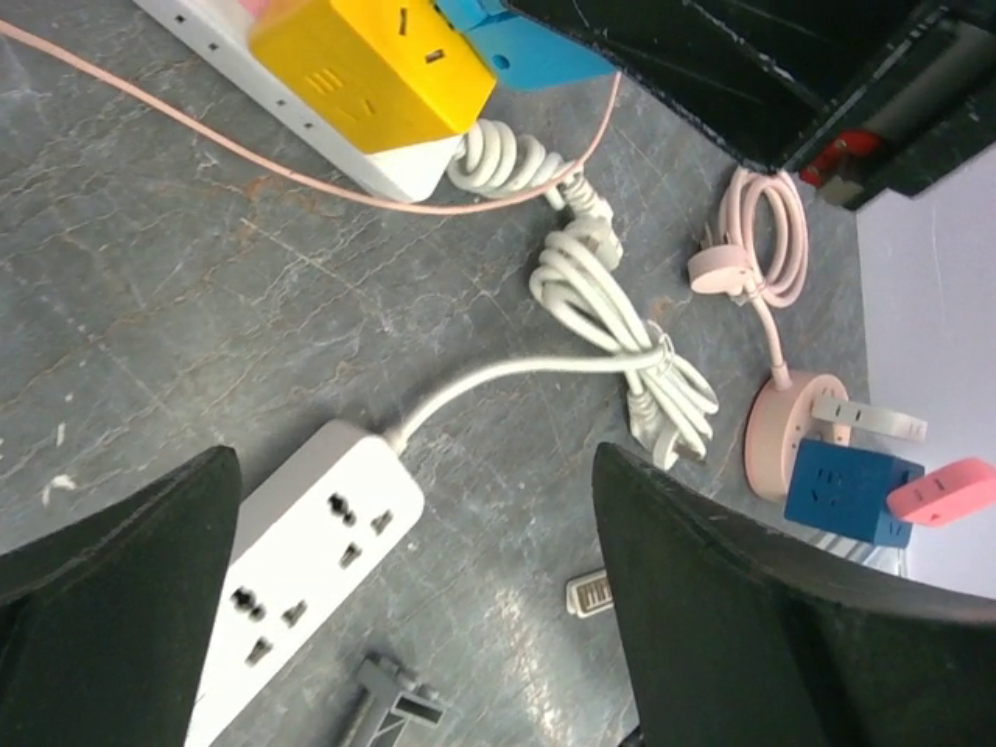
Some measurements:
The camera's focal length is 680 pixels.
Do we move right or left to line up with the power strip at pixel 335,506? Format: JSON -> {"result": "left"}
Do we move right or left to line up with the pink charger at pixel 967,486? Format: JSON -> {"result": "right"}
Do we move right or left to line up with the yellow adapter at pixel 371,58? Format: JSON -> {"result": "left"}
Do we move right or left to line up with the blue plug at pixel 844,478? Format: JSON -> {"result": "right"}
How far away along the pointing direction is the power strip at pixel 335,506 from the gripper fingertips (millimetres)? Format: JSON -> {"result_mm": 51}
